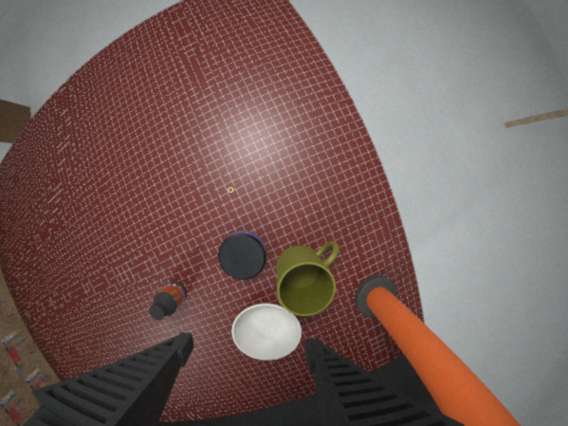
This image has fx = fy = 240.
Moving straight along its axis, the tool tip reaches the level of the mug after 33.1cm.
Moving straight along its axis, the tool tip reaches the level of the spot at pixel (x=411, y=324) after 16.5cm.
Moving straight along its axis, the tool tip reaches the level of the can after 30.0cm.
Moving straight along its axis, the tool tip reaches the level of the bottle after 26.3cm.
